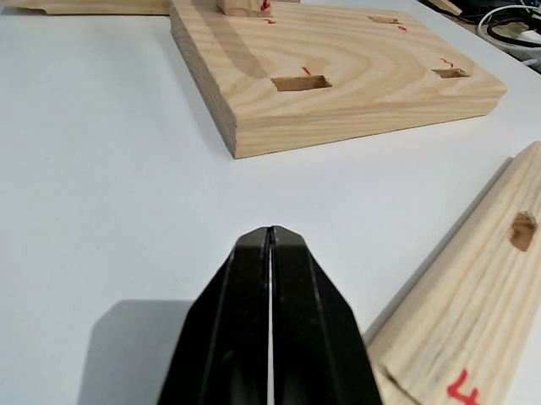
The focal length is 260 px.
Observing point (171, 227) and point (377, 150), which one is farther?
point (377, 150)

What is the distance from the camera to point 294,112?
13.3 cm

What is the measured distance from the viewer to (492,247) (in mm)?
115

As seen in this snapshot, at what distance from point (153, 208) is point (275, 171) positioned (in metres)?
0.07

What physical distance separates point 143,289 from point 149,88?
5.09 inches

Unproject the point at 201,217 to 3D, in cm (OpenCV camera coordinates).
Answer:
(-3.2, 0.0, 11.9)

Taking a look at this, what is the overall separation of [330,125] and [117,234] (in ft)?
0.41

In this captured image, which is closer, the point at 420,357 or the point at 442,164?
the point at 420,357

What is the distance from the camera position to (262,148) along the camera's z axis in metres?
0.14

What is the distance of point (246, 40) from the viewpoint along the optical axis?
0.16 meters

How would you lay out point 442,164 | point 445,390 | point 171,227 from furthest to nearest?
1. point 442,164
2. point 171,227
3. point 445,390

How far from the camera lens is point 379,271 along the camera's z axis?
12.1 centimetres

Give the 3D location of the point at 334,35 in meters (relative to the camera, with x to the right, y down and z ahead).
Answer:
(0.048, -0.135, 0.191)

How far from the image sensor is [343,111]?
0.478 ft

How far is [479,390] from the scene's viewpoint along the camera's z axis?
0.08 m

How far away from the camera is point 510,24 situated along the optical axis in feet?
1.28

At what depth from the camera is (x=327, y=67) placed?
0.531ft

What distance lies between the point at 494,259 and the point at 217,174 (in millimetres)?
134

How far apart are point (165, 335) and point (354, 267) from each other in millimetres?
83

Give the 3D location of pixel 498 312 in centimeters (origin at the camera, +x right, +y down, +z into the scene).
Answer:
(8.8, 3.7, 9.8)

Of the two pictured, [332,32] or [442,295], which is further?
[332,32]

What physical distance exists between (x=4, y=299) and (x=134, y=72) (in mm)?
147

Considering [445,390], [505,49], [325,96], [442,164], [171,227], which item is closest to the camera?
[445,390]
